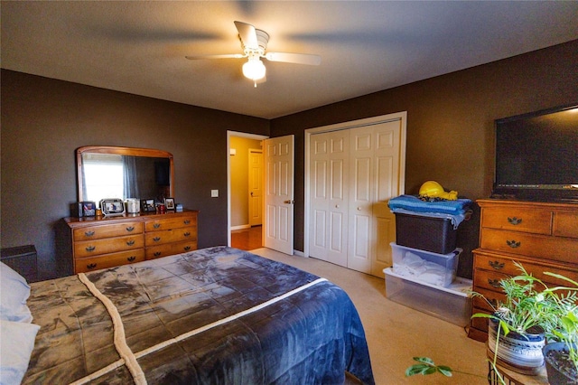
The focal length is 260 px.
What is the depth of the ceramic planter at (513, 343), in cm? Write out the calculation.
Edge pixels: (487, 343), (545, 343)
Real size ≈ 19.3 cm
Size in pixels = 545 − 487 = 58 px
Distance from the camera = focal length × real size ÷ size in pixels = 260 × 19.3 ÷ 58 = 86.5 cm
